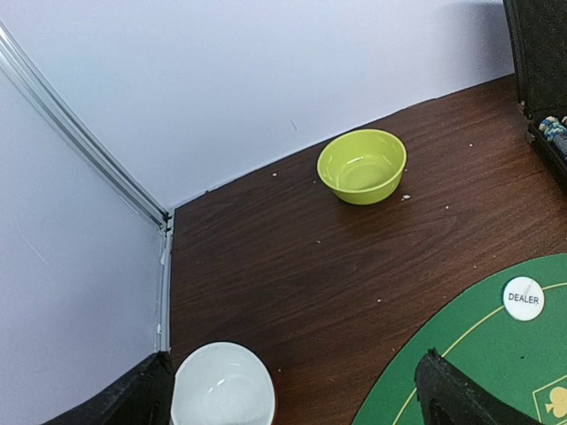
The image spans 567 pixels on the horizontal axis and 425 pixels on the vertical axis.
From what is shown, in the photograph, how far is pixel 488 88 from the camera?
427 millimetres

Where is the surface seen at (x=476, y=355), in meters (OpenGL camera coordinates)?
(0.174, -0.127, -0.226)

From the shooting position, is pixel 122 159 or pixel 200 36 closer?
pixel 200 36

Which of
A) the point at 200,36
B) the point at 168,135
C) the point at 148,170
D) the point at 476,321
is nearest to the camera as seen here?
the point at 476,321

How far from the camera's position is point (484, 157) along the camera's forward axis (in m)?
0.351

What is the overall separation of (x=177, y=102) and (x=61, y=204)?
0.228 metres

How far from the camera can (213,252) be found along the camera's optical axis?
0.425 metres

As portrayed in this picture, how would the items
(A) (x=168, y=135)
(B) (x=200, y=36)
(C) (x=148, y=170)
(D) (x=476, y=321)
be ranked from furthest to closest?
(C) (x=148, y=170) > (A) (x=168, y=135) > (B) (x=200, y=36) > (D) (x=476, y=321)

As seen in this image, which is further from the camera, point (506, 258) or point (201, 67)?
point (201, 67)

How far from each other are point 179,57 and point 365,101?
300 millimetres

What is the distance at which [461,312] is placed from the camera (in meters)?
0.255

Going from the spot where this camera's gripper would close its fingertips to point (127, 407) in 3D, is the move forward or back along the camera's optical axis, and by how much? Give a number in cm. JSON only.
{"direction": "back", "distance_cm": 3.1}

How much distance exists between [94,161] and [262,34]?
1.094 ft

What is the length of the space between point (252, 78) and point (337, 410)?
17.11 inches

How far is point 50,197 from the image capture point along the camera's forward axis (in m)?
0.312

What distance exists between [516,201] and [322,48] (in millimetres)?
338

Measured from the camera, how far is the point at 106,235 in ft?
1.332

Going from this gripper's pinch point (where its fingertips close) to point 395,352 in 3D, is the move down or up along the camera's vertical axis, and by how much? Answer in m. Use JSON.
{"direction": "down", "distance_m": 0.076}

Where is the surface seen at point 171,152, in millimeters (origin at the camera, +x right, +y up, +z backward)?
(-203, 116, -465)

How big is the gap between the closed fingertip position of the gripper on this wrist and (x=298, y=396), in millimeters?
216

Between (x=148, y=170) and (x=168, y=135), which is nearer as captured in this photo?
(x=168, y=135)

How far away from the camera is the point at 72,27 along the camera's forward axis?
271 mm

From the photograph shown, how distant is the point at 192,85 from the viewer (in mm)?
390

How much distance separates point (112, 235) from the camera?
42.0 centimetres

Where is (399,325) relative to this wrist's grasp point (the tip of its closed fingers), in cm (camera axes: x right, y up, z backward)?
(10.7, -5.3, -18.2)

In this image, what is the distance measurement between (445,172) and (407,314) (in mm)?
202

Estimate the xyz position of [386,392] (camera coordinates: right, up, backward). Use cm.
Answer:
(8.9, -16.1, -23.9)
